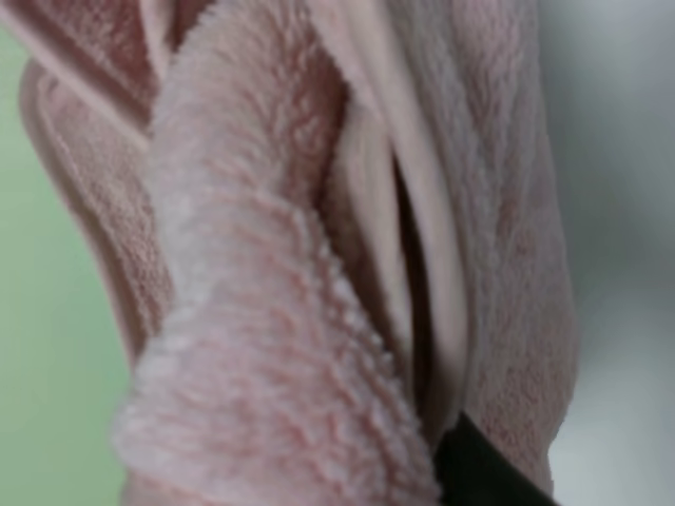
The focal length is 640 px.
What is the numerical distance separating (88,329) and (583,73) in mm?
226

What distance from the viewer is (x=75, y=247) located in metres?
0.259

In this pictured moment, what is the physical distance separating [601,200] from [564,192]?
0.65 inches

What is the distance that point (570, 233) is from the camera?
269 mm

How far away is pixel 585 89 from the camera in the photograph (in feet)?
0.841

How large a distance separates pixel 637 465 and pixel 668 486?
2.0cm

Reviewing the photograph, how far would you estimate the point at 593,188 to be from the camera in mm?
265

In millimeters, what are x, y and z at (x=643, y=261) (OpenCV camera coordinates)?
(131, 5, 275)

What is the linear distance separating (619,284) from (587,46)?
0.328 ft

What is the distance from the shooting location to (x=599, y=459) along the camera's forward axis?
0.299 meters

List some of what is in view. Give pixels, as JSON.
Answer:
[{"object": "folded layers", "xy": [274, 316]}]

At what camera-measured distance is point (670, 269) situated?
0.277m

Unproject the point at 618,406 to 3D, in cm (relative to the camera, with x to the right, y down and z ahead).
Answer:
(12.7, 7.0, 29.2)

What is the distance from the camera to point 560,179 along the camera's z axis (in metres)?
0.263

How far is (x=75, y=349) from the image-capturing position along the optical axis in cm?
27.2

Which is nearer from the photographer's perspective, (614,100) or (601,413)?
(614,100)
